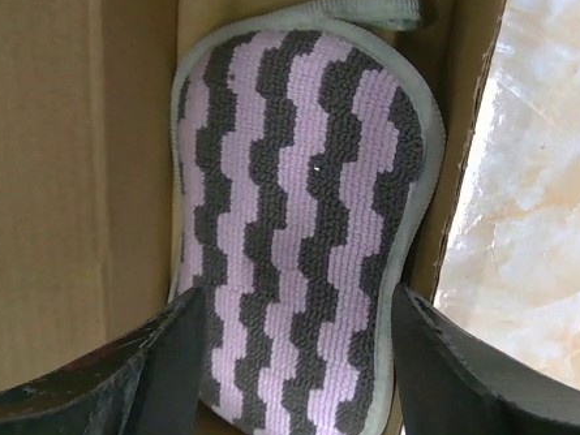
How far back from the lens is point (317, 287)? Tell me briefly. Depth: 158mm.
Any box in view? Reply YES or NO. YES
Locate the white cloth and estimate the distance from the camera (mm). I don't see any white cloth in this image.
